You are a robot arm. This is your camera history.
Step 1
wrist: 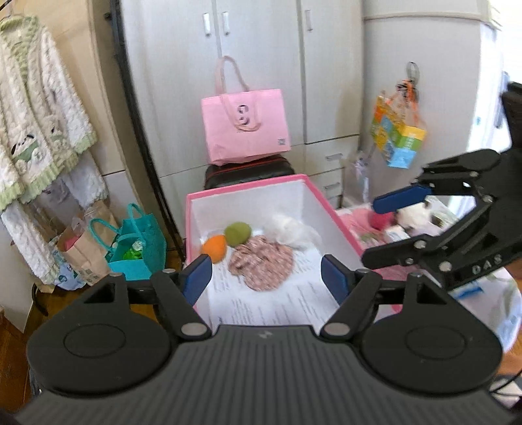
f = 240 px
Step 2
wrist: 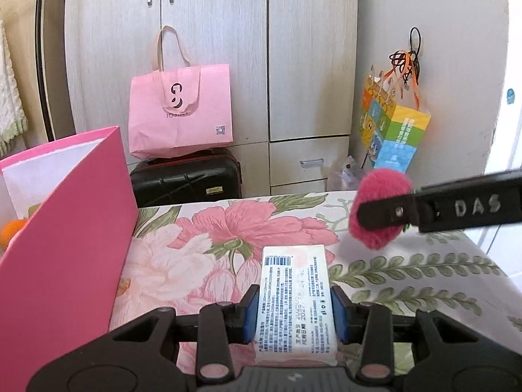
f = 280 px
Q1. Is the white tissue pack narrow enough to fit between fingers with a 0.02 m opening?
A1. No

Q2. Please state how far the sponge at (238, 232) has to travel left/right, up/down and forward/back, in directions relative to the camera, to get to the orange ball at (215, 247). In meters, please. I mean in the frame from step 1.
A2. left: 0.04; down: 0.02; back: 0.02

